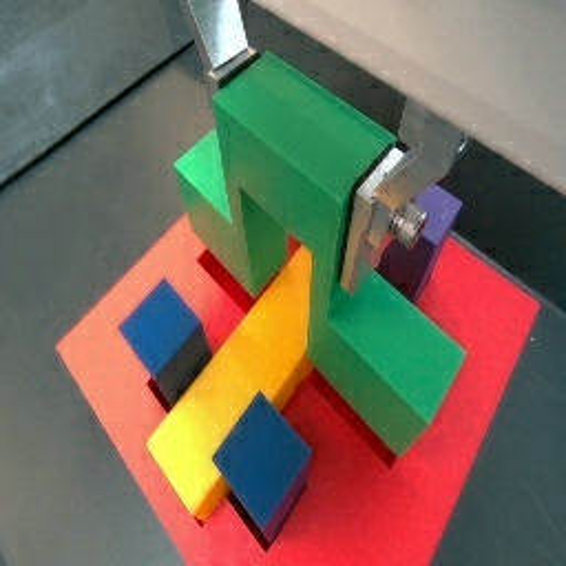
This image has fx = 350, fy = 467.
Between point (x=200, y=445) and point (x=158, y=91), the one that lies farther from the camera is point (x=158, y=91).
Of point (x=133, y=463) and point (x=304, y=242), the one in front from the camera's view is point (x=304, y=242).
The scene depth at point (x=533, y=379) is twenty-six centimetres.
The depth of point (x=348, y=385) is seventeen centimetres.
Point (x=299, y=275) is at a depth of twenty-one centimetres.
